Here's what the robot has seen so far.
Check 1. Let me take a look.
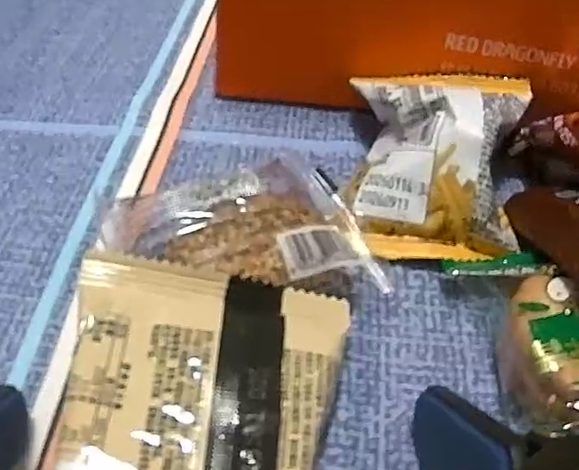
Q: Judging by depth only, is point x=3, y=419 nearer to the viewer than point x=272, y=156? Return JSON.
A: {"result": true}
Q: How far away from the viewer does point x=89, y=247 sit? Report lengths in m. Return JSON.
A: {"result_m": 0.196}
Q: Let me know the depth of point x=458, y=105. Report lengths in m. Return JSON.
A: {"result_m": 0.202}
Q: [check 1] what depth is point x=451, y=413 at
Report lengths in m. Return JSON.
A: {"result_m": 0.123}
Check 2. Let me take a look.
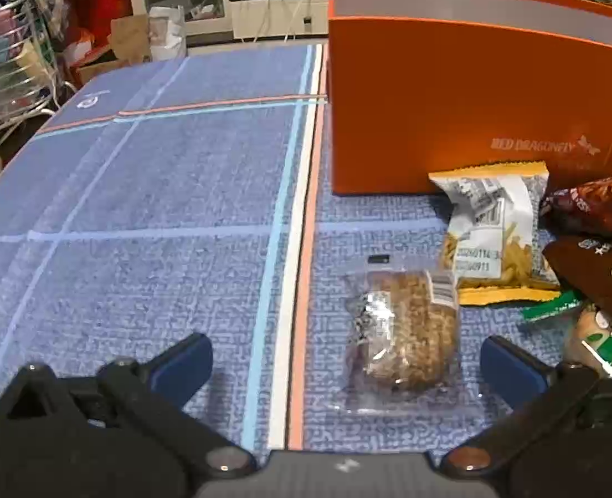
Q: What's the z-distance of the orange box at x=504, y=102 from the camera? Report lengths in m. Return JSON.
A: {"result_m": 0.182}
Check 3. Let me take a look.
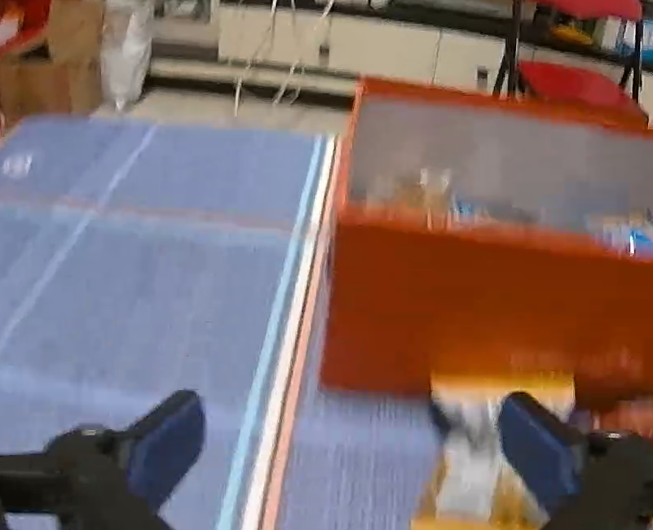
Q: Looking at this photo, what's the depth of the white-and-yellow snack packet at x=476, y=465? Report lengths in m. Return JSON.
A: {"result_m": 0.242}
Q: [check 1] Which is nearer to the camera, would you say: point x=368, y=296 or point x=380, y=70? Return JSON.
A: {"result": "point x=368, y=296"}
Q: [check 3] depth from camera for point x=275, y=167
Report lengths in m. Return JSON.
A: {"result_m": 0.483}
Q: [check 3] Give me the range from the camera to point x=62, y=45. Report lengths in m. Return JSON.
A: {"result_m": 1.292}
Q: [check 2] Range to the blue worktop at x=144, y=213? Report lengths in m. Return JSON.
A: {"result_m": 0.245}
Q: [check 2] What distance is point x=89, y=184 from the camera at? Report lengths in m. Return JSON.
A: {"result_m": 0.276}
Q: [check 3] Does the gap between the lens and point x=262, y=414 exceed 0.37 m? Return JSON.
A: {"result": false}
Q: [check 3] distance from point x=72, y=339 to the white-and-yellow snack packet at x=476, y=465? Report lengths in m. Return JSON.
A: {"result_m": 0.219}
